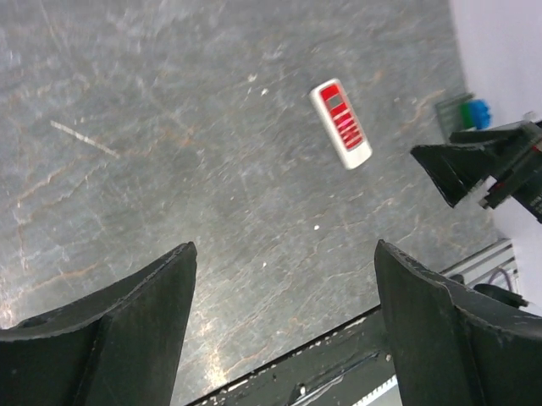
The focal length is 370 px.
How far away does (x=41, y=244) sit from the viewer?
365 mm

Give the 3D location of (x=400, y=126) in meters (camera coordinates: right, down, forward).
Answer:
(0.231, -0.136, 0.633)

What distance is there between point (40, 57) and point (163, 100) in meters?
0.123

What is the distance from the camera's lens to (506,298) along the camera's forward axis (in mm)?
515

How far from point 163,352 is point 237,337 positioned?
14.19 inches

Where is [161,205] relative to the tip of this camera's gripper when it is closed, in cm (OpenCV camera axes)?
(-13.0, -1.7, 27.4)

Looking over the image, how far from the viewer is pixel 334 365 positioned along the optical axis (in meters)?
0.521

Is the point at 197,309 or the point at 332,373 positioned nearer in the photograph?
the point at 197,309

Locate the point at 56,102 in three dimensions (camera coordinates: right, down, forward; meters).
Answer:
(-0.217, -0.102, 0.379)

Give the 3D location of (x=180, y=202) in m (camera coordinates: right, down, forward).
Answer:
(-0.105, -0.001, 0.434)

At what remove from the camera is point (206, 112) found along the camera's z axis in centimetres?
45.7

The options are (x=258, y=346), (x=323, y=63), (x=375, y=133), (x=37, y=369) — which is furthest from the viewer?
(x=375, y=133)

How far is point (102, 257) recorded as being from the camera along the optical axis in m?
0.389

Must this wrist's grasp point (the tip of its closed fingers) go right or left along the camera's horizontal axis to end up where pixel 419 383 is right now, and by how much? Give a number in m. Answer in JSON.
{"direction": "right", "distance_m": 0.039}

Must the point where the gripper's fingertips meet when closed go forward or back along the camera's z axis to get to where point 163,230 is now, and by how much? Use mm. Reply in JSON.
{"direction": "forward", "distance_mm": 273}

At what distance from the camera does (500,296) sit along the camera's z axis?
0.527m

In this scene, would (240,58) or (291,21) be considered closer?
(240,58)

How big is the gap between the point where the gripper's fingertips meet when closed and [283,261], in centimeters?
35.2

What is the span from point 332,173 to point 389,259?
1.381ft

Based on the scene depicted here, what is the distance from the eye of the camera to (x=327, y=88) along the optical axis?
0.535 m

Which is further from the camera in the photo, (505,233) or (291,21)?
(505,233)

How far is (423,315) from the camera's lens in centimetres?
10.8

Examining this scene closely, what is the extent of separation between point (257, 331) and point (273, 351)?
3.8 cm

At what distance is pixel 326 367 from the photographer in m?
0.515

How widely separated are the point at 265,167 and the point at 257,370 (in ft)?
0.866

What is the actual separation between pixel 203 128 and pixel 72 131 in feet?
0.464

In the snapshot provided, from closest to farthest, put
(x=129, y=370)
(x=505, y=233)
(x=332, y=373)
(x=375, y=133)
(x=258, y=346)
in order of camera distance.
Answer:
(x=129, y=370), (x=258, y=346), (x=332, y=373), (x=375, y=133), (x=505, y=233)
